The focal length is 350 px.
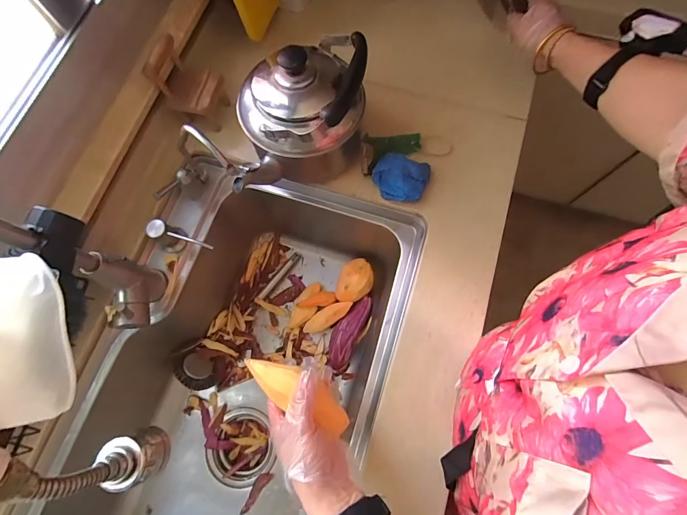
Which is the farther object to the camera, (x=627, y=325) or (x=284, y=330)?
(x=284, y=330)

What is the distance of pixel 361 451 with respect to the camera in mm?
467

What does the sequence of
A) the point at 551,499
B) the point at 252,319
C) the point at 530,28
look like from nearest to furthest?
the point at 551,499 → the point at 530,28 → the point at 252,319

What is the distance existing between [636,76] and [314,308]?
0.588 m

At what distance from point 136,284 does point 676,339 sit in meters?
0.556

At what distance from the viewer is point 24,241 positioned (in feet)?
1.097

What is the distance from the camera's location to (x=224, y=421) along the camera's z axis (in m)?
0.699

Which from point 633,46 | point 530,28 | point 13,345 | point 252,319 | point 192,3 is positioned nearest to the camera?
point 13,345

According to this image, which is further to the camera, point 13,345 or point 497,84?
point 497,84

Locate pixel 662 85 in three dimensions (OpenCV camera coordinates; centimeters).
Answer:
(33.9, -18.3, 37.3)

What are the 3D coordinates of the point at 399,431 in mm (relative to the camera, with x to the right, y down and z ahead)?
(76, 236, 476)

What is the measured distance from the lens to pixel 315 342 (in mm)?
732

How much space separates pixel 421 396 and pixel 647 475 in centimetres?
34.1

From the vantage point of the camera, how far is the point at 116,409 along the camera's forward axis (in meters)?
0.674

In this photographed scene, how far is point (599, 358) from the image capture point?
0.201 meters

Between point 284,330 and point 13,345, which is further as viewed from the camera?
point 284,330

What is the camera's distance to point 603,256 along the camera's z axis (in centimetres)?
27.8

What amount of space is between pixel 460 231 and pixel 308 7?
0.545 meters

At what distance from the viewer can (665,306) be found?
0.190m

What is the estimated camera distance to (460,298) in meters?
0.508

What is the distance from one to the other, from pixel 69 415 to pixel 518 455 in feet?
1.909

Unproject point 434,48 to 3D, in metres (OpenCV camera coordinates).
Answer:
(0.194, -0.448, 0.752)

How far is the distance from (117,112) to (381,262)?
51.4cm
